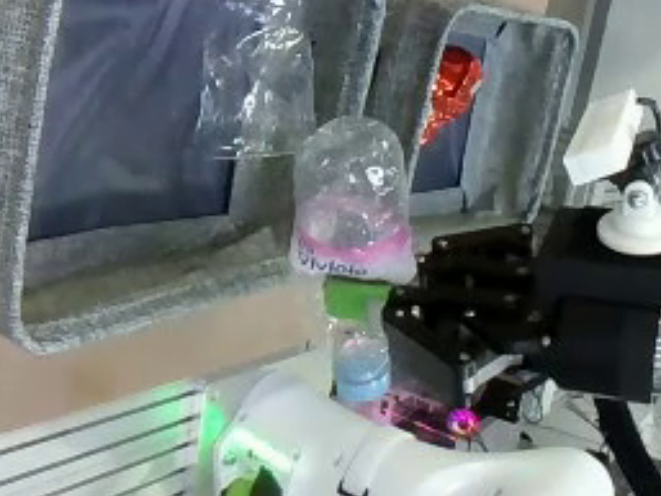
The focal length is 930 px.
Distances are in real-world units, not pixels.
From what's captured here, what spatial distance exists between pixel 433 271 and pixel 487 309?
0.054 meters

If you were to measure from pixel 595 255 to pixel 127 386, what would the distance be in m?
0.372

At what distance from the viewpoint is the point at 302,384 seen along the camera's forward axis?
104.5 cm

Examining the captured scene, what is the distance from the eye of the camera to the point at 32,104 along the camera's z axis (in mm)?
403

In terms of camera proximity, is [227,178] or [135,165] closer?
[135,165]

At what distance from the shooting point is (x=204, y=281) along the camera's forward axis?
58.3 centimetres

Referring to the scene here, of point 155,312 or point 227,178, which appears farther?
point 227,178

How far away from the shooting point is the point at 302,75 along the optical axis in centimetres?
65.7

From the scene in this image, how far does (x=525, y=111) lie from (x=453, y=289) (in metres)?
0.531

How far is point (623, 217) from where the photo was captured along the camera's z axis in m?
0.404

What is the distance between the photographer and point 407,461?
36.70 inches

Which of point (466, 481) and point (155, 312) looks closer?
point (155, 312)

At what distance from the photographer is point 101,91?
54.3 centimetres

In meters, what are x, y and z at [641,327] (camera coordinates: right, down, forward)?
(0.138, 0.036, 0.400)

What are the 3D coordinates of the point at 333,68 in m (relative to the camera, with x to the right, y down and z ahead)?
(0.000, -0.125, 0.646)

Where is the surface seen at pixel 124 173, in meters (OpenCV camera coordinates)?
(-0.130, -0.046, 0.580)

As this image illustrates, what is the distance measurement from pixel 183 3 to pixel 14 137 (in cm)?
19.9

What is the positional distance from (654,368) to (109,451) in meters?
0.611

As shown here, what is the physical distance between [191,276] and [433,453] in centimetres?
44.1

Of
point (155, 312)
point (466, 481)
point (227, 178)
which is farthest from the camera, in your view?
point (466, 481)

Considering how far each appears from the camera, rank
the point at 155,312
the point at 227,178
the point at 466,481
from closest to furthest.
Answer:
the point at 155,312
the point at 227,178
the point at 466,481

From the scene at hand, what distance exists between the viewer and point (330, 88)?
2.132ft

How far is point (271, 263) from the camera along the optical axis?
2.100 feet
